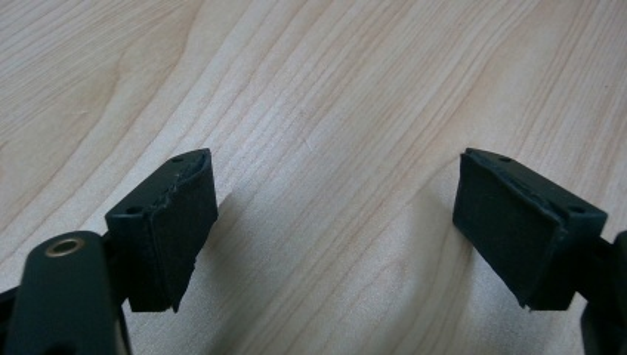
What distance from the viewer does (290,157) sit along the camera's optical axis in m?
0.11

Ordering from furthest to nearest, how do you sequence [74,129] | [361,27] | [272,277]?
[361,27]
[74,129]
[272,277]

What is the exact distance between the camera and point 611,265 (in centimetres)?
5.7

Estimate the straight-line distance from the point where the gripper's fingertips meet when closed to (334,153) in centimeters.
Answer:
1.1

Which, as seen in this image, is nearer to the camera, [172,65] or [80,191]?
[80,191]

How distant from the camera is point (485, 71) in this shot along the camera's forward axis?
0.13 metres

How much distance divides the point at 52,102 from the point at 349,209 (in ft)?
0.39

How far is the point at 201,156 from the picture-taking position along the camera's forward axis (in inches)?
3.41

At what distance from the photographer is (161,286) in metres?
0.06

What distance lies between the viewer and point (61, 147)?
4.45 inches

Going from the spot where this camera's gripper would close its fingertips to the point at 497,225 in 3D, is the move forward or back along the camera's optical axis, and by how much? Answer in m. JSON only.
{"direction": "back", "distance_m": 0.035}

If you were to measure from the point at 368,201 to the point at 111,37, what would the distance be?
0.418 feet

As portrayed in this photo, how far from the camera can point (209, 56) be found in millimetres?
131

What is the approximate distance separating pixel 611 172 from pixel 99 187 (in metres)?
0.17

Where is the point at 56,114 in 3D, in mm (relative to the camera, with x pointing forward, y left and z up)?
(119, 96, 24)

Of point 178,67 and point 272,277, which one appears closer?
point 272,277

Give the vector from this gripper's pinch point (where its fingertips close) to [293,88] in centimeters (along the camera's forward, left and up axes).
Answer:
(1.3, 1.8, 3.7)

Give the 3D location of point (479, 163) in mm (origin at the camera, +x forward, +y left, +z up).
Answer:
(82, -43, 4)

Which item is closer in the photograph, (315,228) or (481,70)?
(315,228)

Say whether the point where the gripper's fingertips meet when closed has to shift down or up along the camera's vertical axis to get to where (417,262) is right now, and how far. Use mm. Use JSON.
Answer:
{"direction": "down", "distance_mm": 24}

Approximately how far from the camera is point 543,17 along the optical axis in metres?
0.14

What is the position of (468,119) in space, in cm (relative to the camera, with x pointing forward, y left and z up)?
(11.8, -5.7, 2.2)

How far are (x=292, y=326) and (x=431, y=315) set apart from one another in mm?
39

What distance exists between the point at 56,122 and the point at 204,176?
0.256 ft

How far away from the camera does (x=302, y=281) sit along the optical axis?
0.310 ft

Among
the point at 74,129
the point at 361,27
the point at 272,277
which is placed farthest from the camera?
the point at 361,27

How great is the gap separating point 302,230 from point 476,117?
0.253ft
